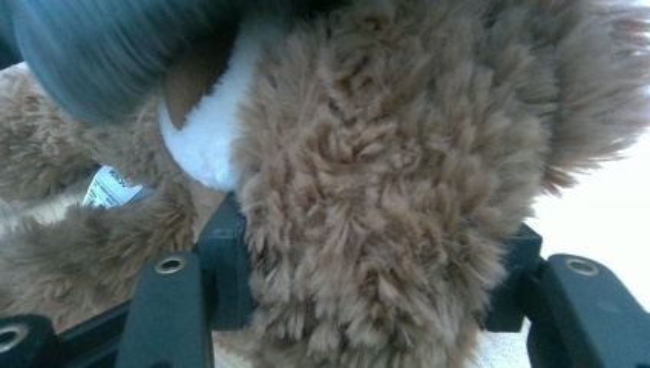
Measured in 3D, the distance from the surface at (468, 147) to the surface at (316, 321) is 5 cm.
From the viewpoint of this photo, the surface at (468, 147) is 7 cm away.
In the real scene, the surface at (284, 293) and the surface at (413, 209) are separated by 3 cm, point to point.
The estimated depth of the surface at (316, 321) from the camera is 7 cm.
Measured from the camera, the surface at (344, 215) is 7 cm away.
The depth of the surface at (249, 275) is 8 cm.
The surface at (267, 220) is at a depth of 7 cm.
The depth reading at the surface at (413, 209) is 7 cm.
